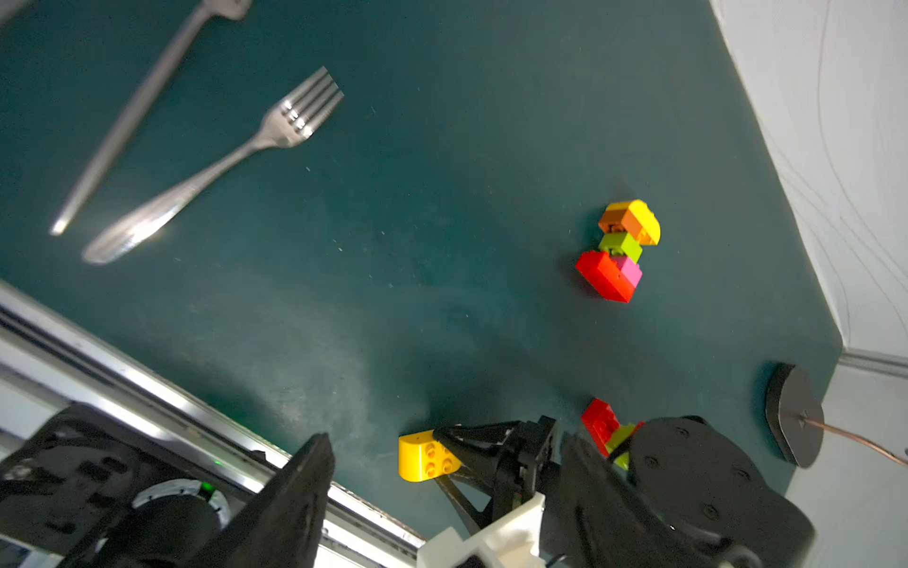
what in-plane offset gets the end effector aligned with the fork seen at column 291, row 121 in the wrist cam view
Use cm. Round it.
left by 12, up by 8
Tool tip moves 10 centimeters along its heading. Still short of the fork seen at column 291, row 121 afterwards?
Yes.
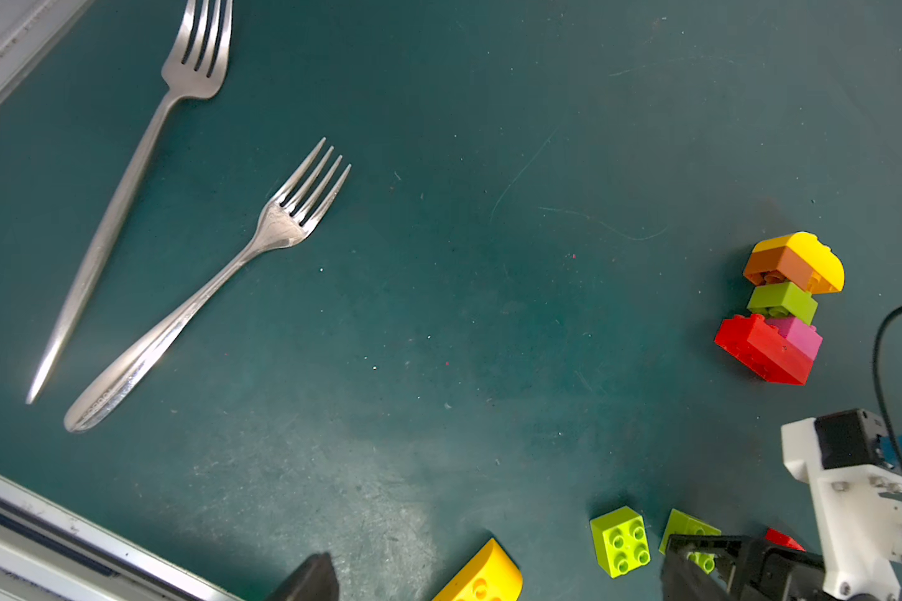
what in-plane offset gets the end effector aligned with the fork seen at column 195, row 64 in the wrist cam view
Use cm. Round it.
left by 17, up by 11
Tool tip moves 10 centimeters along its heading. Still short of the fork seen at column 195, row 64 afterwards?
Yes.
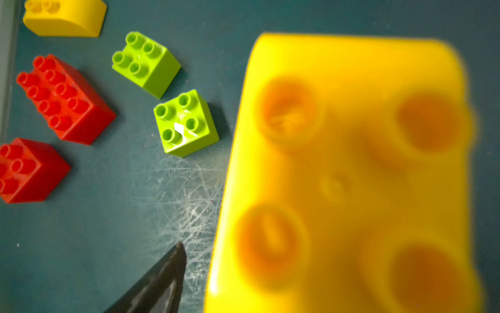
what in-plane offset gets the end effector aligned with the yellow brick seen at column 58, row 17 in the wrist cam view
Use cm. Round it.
left by 17, up by 12
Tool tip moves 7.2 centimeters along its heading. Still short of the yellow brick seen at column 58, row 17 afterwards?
Yes.
